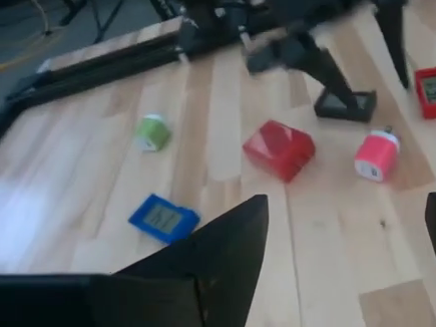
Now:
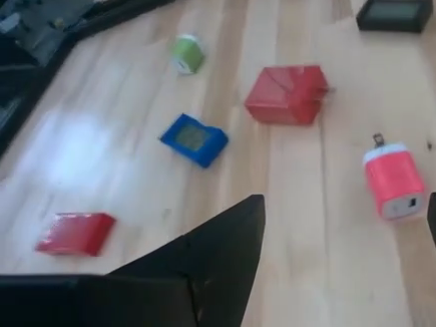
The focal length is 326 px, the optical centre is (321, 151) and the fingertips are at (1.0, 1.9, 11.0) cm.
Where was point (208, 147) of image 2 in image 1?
[181, 229]
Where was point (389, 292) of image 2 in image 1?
out of view
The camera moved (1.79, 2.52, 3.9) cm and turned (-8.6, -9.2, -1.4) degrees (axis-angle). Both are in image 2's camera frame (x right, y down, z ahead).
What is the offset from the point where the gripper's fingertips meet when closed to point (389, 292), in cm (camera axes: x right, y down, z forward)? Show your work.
In image 1: out of view, so can't triangulate
Depth ≈ 18.3 cm
Right of the camera = (x − centre x) × depth ÷ focal length = (389 − 321) × 18.3 ÷ 326 = 3.8 cm
Down from the camera = (y − centre y) × depth ÷ focal length = (292 − 151) × 18.3 ÷ 326 = 7.9 cm
Offset = (right, down, depth) − fingertips = (3.8, 7.9, 18.3) − (1.0, 1.9, 11.0) = (2.8, 6.0, 7.3) cm
Between the fingers? no
